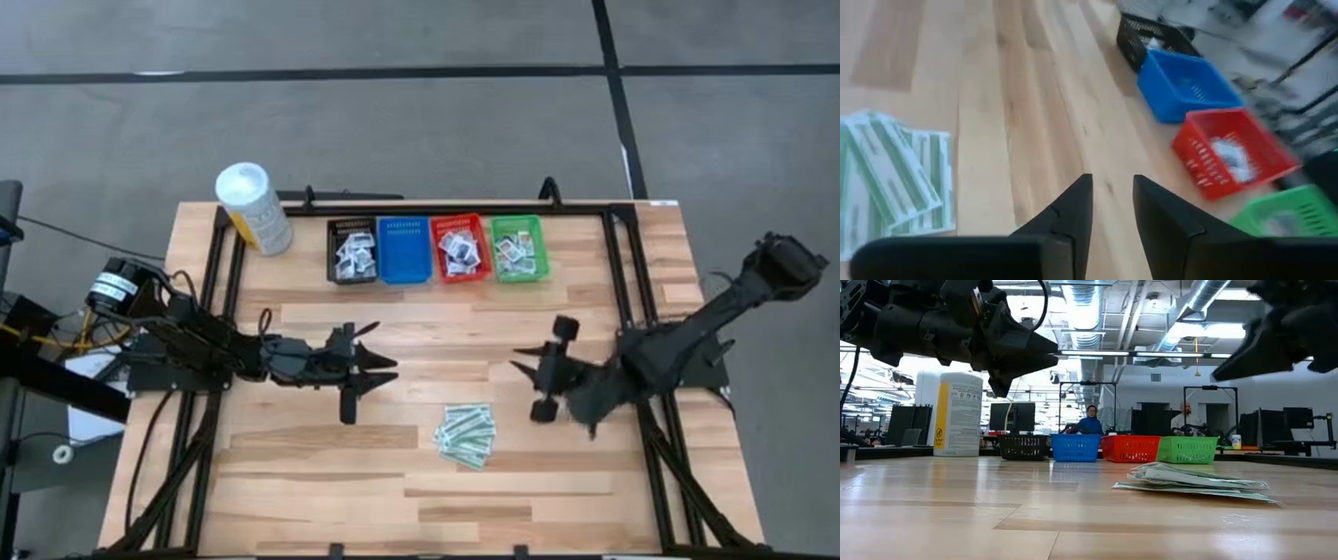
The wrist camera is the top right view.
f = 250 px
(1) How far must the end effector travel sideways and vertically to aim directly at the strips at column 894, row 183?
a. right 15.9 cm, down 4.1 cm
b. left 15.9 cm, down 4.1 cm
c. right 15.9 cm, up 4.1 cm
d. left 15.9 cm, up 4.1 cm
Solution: b
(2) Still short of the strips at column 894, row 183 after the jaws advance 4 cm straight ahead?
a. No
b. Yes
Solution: b
